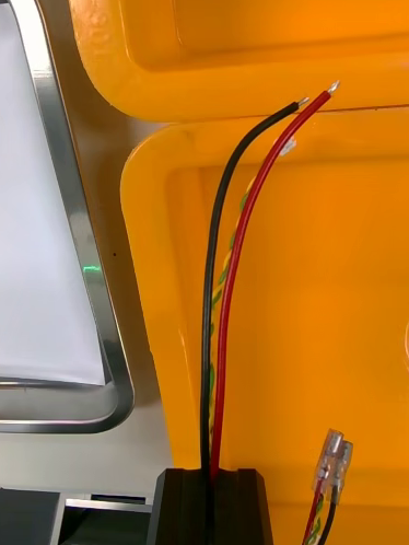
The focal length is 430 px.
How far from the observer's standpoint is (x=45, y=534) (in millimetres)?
642

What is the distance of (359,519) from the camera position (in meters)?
0.31

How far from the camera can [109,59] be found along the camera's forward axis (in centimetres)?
13.4

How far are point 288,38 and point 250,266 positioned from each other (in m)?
0.11

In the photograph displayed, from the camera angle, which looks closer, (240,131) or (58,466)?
(240,131)

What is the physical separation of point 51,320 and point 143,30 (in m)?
0.18

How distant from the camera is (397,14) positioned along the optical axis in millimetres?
174

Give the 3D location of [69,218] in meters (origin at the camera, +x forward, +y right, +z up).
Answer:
(0.202, -0.063, 0.025)

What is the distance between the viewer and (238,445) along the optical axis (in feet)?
0.99

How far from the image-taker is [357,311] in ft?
0.78

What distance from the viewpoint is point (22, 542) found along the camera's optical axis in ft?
2.16

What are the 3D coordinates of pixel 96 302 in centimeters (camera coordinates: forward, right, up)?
(22.4, -5.5, -1.5)

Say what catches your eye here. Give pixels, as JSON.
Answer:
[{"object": "cables", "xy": [228, 283]}]

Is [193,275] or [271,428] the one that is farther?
[271,428]

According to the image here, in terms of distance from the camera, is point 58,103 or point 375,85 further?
point 58,103

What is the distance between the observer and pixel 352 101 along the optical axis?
5.17 inches

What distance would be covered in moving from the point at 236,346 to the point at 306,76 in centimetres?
16.8

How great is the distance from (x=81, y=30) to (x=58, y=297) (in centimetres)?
16.1
